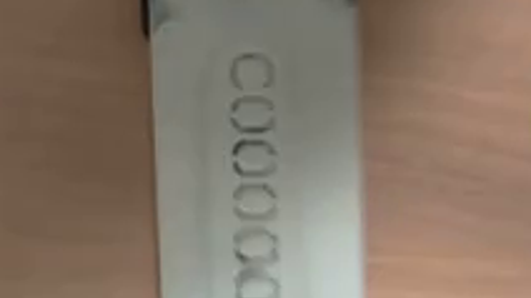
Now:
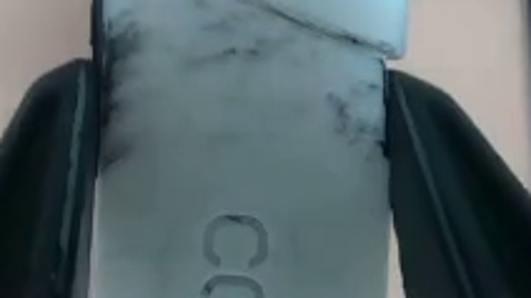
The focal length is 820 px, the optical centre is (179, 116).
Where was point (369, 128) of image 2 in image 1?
moved
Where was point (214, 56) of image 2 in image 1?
moved
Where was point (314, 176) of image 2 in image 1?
moved
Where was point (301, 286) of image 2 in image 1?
moved
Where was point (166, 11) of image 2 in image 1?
moved
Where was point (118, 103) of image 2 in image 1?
moved
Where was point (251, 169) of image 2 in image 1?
moved
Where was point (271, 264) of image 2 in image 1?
moved
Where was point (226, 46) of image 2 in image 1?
moved
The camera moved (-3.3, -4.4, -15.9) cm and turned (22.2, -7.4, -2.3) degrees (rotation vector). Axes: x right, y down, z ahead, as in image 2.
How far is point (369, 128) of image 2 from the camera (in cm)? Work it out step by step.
Same point in image 1: it moved, so can't triangulate
Depth ≈ 12.6 cm
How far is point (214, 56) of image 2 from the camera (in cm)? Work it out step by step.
Same point in image 1: it moved, so can't triangulate
Depth ≈ 12.6 cm
